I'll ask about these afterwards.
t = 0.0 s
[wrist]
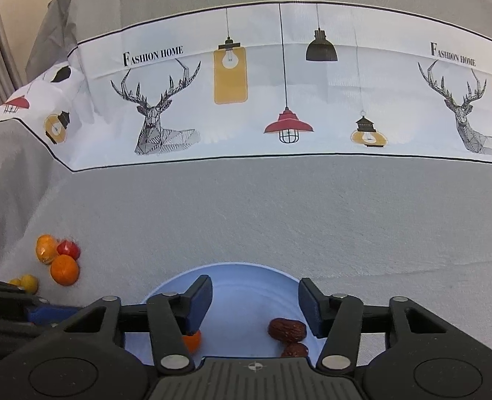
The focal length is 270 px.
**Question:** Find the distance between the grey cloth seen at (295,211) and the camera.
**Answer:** About 328 mm

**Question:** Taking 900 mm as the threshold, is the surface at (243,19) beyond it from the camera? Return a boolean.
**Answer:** False

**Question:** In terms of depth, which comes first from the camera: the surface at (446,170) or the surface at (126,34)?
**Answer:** The surface at (446,170)

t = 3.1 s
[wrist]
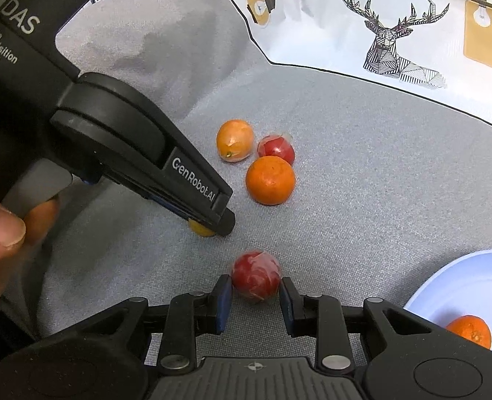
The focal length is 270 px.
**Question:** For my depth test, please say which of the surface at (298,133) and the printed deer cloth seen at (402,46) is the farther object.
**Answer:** The printed deer cloth seen at (402,46)

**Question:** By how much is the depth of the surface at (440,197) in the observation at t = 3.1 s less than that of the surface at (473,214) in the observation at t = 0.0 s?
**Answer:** 97 mm

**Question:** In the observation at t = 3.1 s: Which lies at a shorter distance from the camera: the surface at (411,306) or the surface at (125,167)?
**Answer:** The surface at (125,167)

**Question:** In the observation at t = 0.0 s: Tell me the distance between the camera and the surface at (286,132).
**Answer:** About 438 mm

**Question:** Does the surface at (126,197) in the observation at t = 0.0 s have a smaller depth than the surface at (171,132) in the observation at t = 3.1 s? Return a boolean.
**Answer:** False

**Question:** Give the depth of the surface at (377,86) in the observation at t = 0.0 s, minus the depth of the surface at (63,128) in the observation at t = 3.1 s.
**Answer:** 363 mm

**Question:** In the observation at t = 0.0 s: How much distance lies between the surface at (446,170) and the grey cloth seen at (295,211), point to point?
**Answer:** About 276 mm

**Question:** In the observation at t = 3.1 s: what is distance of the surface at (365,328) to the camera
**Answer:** About 78 mm

